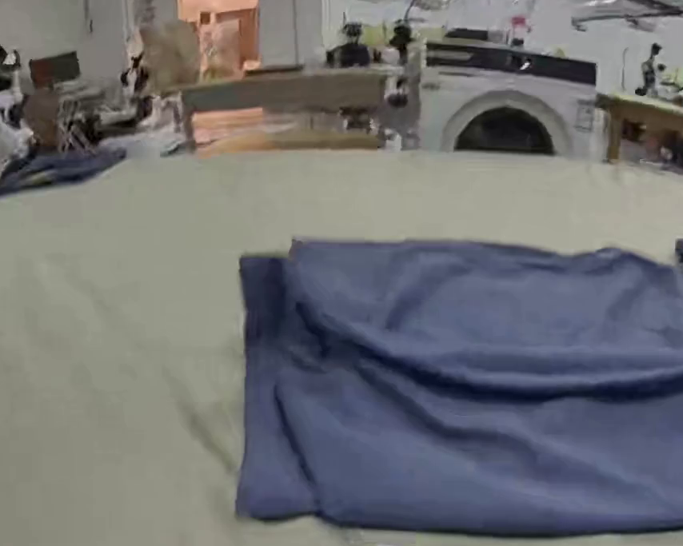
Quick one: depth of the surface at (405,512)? Approx. 18.9 centimeters.
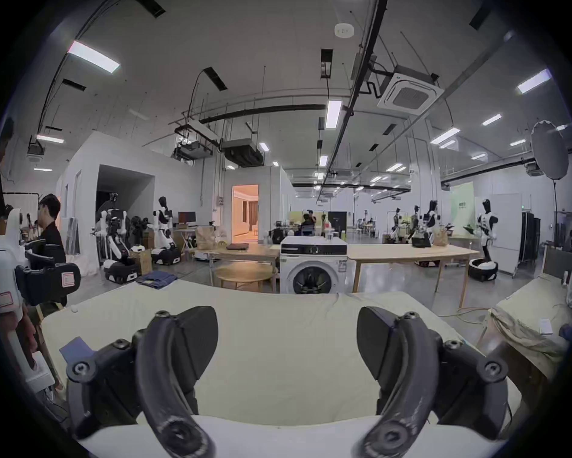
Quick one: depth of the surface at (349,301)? Approx. 90.4 centimeters.
